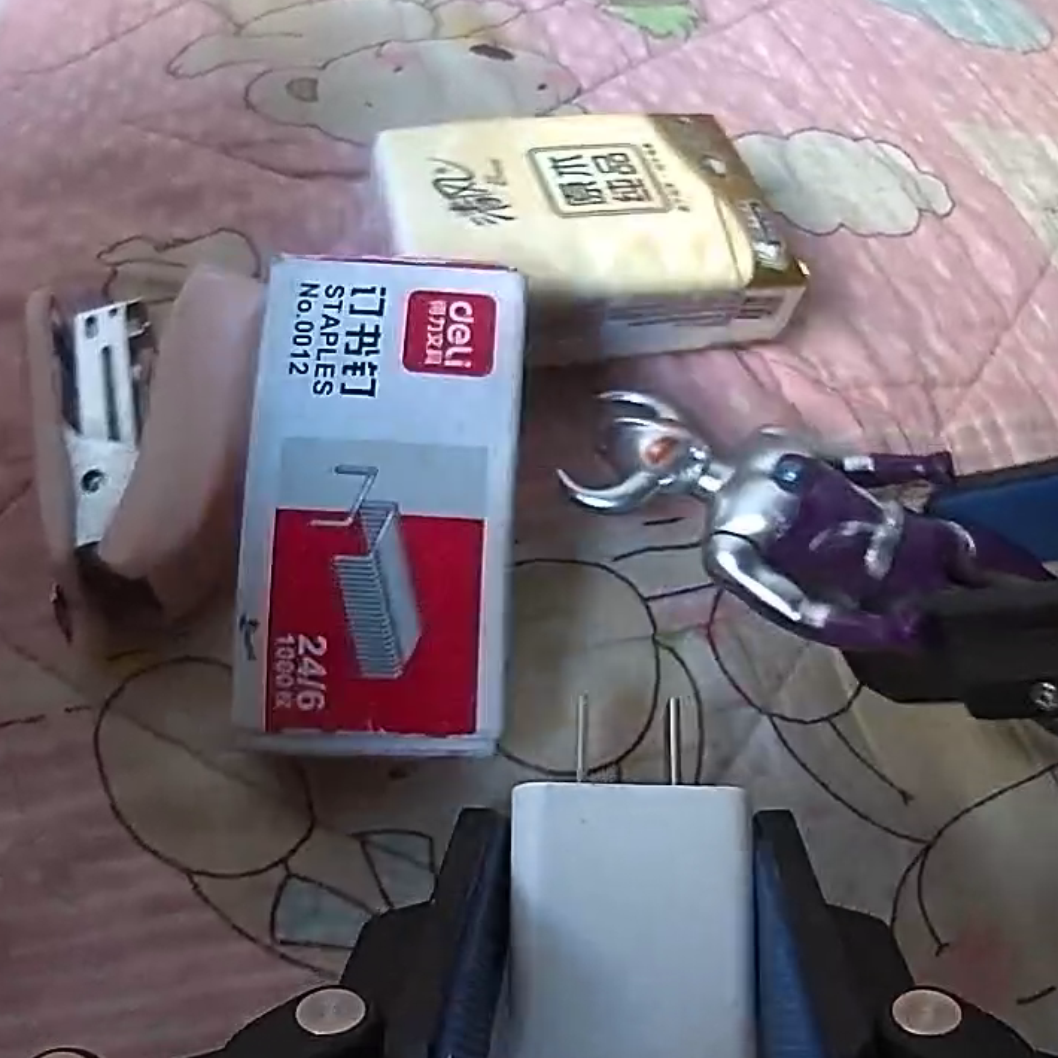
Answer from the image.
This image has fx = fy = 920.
A gripper closing on the box near (377,508) needs an opening of about 3.6 cm.
